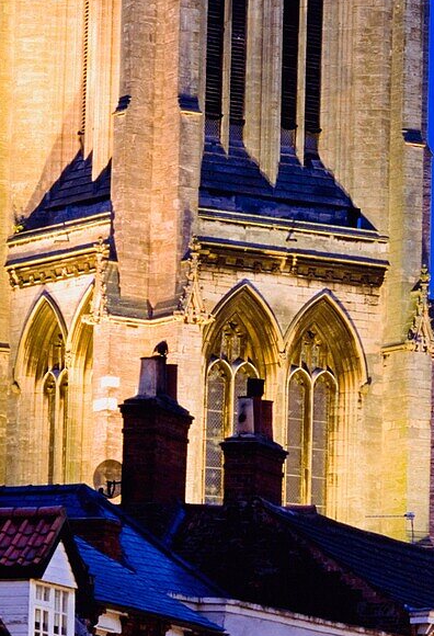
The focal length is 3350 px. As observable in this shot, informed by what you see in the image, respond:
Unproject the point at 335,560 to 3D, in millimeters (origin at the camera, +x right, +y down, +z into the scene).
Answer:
(1914, 3909, 53798)

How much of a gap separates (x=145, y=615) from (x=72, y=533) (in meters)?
1.41

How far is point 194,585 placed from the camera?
4781 cm

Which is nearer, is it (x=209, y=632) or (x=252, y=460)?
(x=209, y=632)

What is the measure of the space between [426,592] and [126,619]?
614 inches

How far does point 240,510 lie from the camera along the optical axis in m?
54.3

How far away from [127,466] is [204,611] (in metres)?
10.8

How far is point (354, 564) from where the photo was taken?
184 ft

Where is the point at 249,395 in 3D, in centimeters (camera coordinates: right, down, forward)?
(64, 152, 6592)

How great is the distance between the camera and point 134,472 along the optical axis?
55762 mm

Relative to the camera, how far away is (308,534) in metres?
54.6

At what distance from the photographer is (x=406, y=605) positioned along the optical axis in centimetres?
5277

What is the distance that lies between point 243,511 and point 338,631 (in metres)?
5.68

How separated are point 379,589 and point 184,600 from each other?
27.0 ft

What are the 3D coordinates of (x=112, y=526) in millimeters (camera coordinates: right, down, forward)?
(-1461, 2914, 46693)

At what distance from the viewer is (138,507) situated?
55.0 m

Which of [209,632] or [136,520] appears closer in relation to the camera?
[209,632]

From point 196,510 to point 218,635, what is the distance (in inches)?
384

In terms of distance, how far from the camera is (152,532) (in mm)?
53429

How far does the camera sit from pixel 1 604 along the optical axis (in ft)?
124
